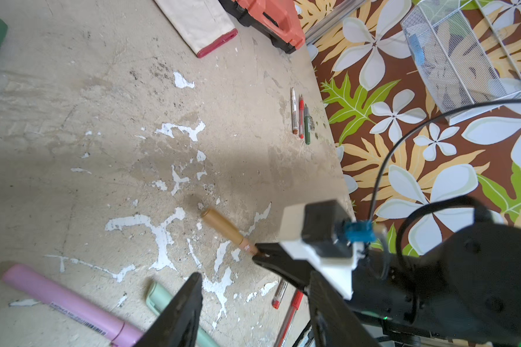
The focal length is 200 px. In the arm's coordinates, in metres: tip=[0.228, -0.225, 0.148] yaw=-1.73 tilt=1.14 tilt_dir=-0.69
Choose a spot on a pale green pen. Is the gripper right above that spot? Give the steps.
Pale green pen: pixel (159, 297)
Going straight down, the gripper lands at: (148, 278)
Error right in the image: about 0.010 m
Error up in the image: about -0.014 m
Image right, in the arm's axes = (cos(yaw), sin(yaw)) = (cos(-1.73), sin(-1.73)) = (-0.159, -0.987)
Image up, in the arm's axes = (-sin(yaw), cos(yaw)) = (0.987, -0.159)
Move = error right * image right + error up * image up = 0.010 * (-0.159, -0.987) + (-0.014) * (0.987, -0.159) = (-0.015, -0.008) m
Goal = tip + move = (0.228, -0.225) + (-0.015, -0.008) = (0.213, -0.233) m
Distance to move = sqrt((-0.015)^2 + (-0.008)^2) = 0.017 m
Lined up (within 0.02 m)? 0.017 < 0.02, so yes
